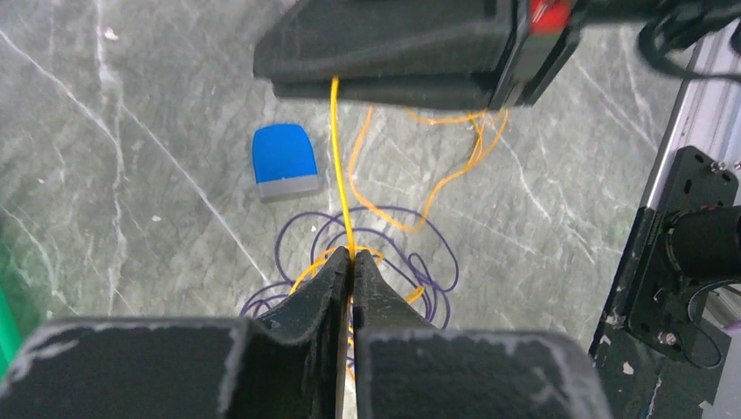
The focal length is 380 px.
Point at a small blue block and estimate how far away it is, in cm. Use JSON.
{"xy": [284, 161], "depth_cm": 26.4}
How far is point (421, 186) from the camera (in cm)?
30.7
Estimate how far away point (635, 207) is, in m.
0.352
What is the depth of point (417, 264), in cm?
29.5
